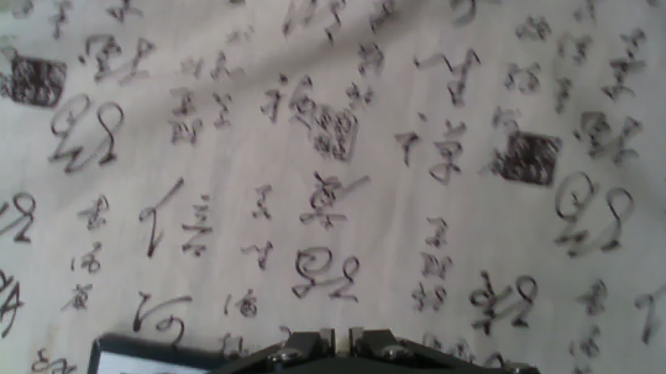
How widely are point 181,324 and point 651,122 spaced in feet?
1.02

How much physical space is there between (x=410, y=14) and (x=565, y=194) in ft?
0.47

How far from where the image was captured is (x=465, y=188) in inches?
13.37

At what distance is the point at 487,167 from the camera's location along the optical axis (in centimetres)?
33.9

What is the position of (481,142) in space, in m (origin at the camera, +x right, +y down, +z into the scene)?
(0.091, -0.027, 0.339)

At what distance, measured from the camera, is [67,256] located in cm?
34.4

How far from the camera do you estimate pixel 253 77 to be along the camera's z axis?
13.35 inches

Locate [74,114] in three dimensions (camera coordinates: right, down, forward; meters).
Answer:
(-0.155, -0.044, 0.341)

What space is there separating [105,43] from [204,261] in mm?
143

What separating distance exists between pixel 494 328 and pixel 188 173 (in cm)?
20.9

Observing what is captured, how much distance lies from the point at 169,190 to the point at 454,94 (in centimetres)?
18.3

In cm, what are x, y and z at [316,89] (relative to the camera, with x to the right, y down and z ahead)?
(-1.0, -6.0, 34.1)

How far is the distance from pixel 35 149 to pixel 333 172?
0.18m

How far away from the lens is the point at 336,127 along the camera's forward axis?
0.34 m

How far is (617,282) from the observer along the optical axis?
336 millimetres

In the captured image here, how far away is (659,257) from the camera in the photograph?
1.099 feet

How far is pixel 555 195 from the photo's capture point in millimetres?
337

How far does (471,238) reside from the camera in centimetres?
33.9
